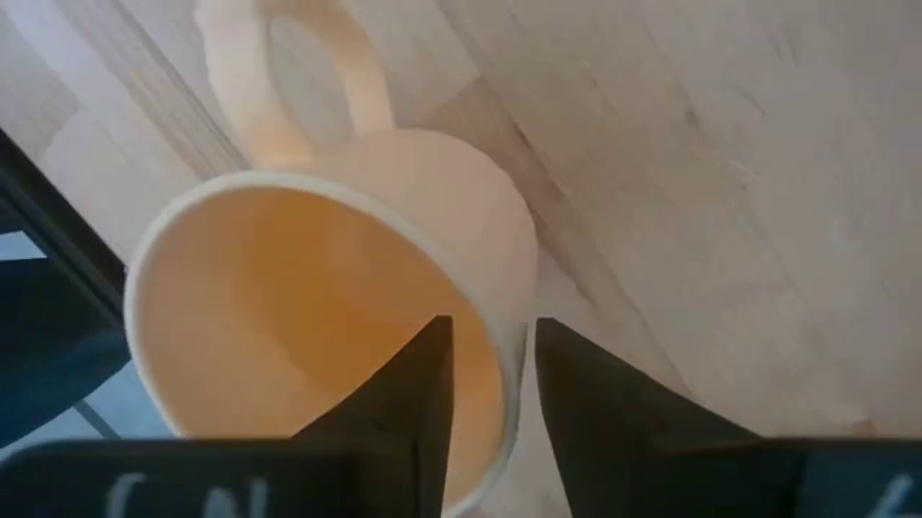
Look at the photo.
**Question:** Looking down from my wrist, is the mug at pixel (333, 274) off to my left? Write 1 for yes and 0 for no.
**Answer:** 1

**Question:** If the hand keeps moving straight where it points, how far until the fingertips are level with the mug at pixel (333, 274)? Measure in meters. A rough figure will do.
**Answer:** roughly 0.06 meters

